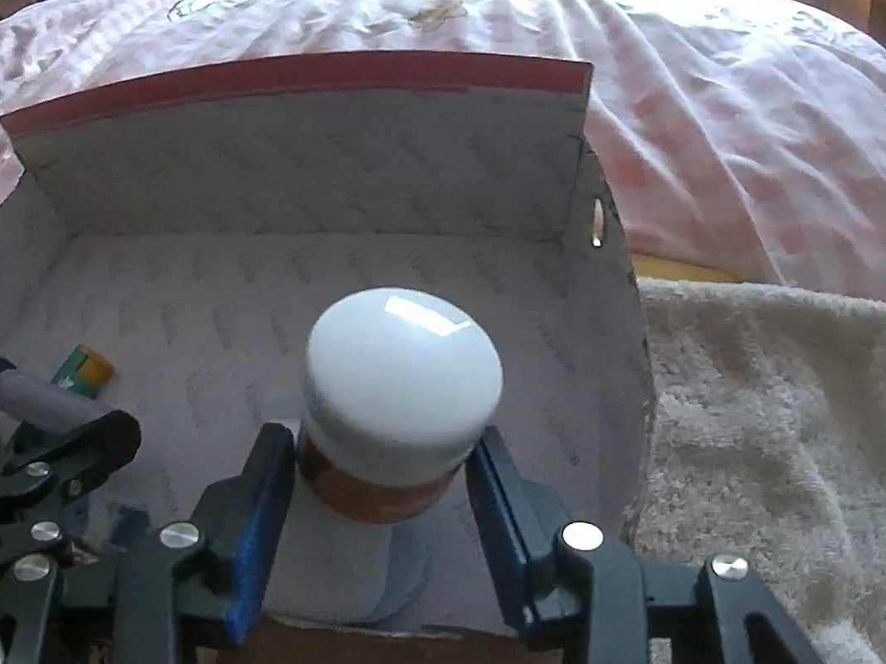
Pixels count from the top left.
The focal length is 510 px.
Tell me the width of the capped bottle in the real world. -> 3.6 centimetres
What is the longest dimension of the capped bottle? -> 5.1 centimetres
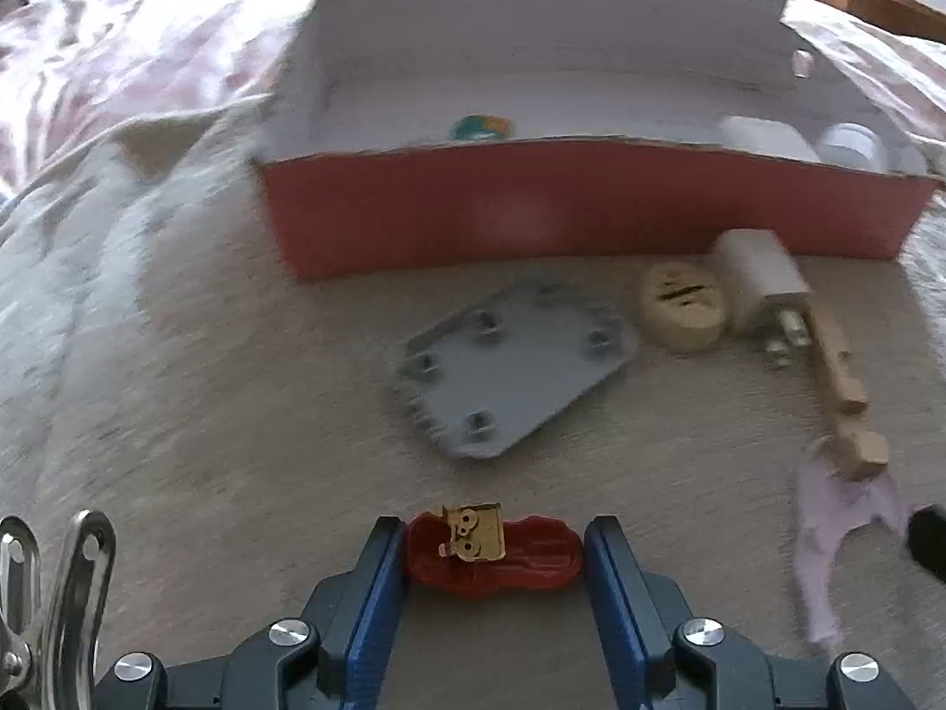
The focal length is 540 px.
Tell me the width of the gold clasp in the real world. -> 1.2 centimetres
